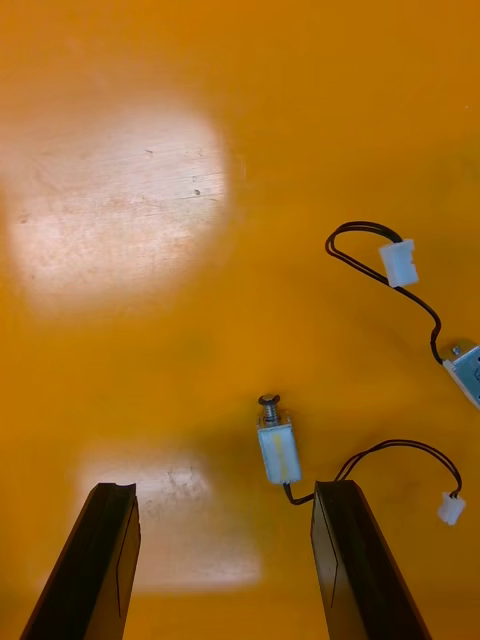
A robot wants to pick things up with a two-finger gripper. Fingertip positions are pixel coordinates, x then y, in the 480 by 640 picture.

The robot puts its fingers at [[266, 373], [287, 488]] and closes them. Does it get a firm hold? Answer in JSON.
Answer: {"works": true}

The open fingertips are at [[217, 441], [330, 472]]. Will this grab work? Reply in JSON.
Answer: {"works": true}

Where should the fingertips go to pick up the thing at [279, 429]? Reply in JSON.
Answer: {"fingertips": [[227, 439], [328, 426]]}

